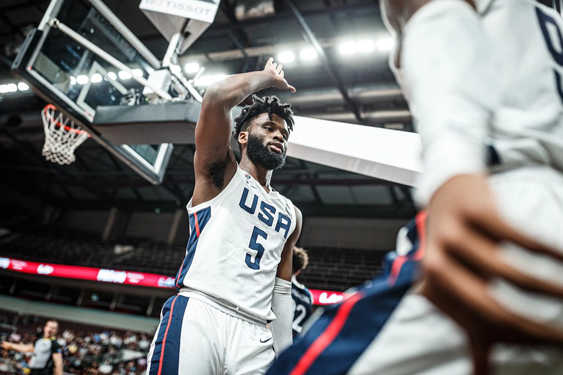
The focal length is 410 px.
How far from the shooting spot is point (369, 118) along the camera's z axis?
429 inches

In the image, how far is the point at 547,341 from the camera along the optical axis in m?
0.41

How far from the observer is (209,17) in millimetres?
3906

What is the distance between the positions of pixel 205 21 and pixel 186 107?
0.99 meters

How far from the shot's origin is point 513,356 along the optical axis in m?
0.54

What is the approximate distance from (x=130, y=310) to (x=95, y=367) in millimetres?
7623

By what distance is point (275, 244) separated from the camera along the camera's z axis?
2.08 metres

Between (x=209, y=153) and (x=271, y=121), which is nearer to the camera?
(x=209, y=153)

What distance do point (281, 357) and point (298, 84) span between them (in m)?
10.3

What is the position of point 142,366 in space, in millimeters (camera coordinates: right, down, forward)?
(-3026, 3894, 8969)

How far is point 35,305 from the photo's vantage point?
15711 mm

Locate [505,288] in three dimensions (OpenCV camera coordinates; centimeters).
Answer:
(24, 11, 43)

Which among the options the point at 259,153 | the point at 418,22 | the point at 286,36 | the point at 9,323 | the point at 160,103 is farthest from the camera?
the point at 9,323

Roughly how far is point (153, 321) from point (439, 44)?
1494 centimetres

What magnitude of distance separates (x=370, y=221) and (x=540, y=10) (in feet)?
49.0

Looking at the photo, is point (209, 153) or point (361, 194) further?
point (361, 194)

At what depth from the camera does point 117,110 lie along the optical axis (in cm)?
386

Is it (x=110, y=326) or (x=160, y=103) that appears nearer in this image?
(x=160, y=103)

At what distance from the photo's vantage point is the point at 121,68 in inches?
162

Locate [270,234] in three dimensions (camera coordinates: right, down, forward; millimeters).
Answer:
(-53, 240, 2084)

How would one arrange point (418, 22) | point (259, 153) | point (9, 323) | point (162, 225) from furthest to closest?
point (162, 225) > point (9, 323) > point (259, 153) > point (418, 22)

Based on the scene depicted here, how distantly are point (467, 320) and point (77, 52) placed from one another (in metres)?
5.29

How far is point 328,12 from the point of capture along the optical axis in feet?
27.4
